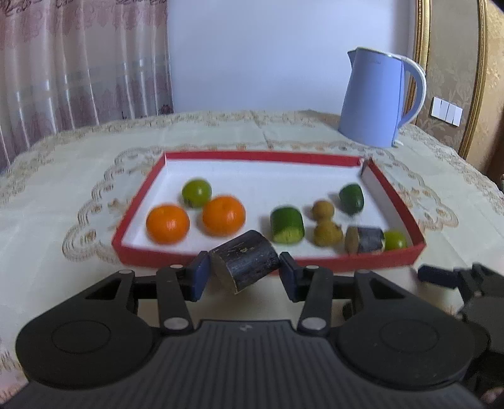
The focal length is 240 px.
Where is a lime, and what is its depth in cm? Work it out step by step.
Position in the image: (197, 192)
Opposite edges: (181, 193), (211, 193)
Span in pixels = 211 − 181 = 30 px
True span ≈ 3.4 cm
Distance = focal length × true span ÷ span in pixels = 240 × 3.4 ÷ 30 = 27.2 cm
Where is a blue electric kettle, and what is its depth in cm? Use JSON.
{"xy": [371, 118], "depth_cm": 45.2}
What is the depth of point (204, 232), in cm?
24.4
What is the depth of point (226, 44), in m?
0.977
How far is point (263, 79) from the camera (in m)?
1.048
